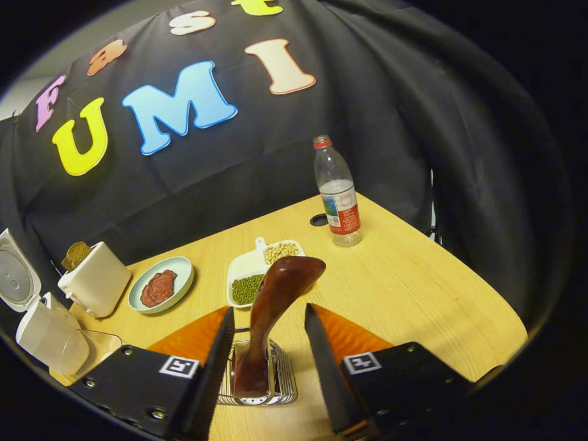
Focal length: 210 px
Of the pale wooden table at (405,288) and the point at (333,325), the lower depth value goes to the point at (333,325).
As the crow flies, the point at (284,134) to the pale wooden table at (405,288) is 56 cm.
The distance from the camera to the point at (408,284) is 24 cm.
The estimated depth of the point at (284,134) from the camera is 58 cm.
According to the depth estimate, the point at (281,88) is 52 cm from the camera.
